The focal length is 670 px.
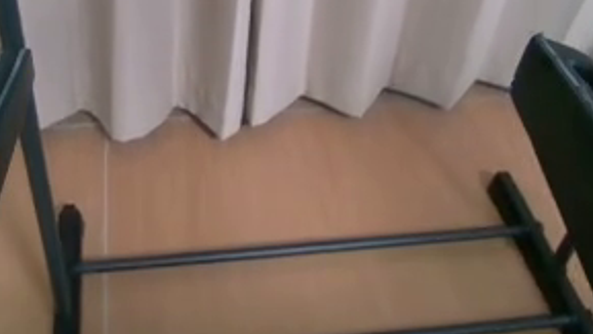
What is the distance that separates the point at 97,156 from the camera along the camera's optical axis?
46.68 inches

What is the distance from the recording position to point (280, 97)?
1234 millimetres

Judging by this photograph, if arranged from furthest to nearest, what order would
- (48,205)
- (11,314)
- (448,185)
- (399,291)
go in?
(448,185), (399,291), (11,314), (48,205)

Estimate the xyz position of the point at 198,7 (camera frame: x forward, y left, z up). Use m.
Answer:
(1.064, 0.162, 0.262)

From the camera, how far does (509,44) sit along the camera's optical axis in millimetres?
1323

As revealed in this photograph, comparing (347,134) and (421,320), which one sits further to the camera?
(347,134)

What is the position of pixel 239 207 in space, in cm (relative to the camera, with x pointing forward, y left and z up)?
(115.1, 10.2, -6.8)

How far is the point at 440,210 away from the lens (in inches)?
47.44

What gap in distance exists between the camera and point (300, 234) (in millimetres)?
1128

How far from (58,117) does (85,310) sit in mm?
382

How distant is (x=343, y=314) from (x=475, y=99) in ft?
1.957

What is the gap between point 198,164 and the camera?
1.204 m

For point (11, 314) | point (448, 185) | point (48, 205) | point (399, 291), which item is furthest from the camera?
point (448, 185)

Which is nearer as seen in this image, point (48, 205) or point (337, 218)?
point (48, 205)

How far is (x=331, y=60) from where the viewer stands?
3.983 ft

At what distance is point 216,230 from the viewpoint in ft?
3.648

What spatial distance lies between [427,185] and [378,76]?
21.8 cm

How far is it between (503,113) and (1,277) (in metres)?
0.987

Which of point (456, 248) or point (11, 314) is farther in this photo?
point (456, 248)

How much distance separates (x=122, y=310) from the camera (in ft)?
3.265

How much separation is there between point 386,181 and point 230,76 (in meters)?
0.343

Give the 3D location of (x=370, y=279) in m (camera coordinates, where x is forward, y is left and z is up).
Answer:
(1.090, -0.110, -0.173)

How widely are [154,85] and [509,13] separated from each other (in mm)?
675
